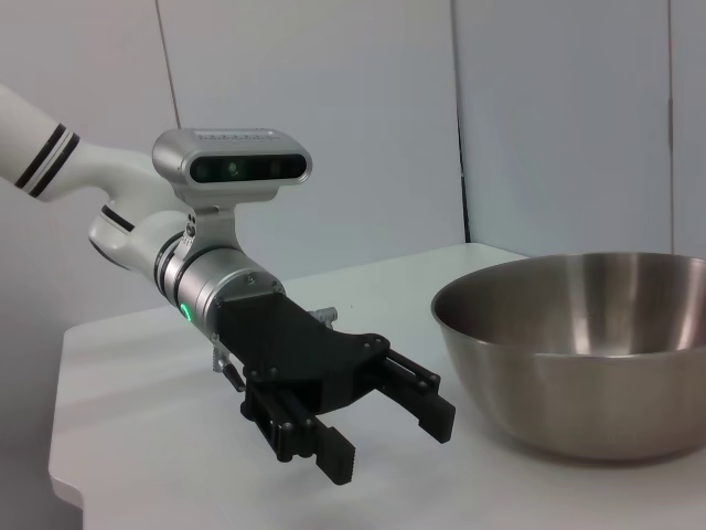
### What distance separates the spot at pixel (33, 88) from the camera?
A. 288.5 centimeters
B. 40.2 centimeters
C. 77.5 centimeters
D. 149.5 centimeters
C

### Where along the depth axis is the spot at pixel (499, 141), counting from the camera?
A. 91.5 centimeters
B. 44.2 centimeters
A

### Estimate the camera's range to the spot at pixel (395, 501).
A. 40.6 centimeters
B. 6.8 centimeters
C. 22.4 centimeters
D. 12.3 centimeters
A

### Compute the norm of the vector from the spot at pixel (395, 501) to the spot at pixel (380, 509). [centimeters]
1.1 centimeters

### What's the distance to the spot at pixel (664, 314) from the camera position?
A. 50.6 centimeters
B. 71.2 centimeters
A

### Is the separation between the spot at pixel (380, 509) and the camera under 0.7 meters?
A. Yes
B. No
A

